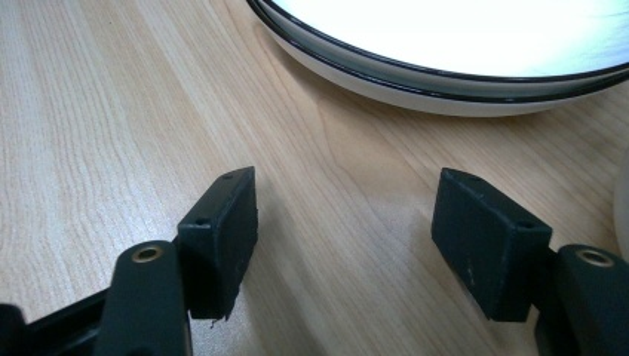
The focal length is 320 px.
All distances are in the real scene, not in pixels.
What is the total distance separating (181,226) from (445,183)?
66 mm

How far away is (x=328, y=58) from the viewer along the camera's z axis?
101 millimetres

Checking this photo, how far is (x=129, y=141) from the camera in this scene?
0.411ft

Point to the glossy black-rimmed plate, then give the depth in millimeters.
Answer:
(444,51), 137 millimeters

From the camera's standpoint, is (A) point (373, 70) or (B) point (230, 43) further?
(B) point (230, 43)

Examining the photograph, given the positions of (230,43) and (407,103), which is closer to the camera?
(407,103)

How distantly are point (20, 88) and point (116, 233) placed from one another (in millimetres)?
92

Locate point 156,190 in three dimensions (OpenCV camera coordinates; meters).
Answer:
(-0.056, 0.005, 0.115)

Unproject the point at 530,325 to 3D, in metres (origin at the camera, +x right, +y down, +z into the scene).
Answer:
(0.056, 0.039, 0.083)

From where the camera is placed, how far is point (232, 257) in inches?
2.91

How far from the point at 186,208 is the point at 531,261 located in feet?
0.326

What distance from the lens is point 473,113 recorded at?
4.02 inches

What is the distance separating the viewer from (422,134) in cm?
12.7

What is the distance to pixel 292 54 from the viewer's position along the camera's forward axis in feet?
0.373

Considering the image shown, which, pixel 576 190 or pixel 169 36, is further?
pixel 169 36

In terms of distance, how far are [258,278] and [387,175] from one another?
57 millimetres

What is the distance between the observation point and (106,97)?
0.450 feet

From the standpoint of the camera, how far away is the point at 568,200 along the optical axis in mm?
112
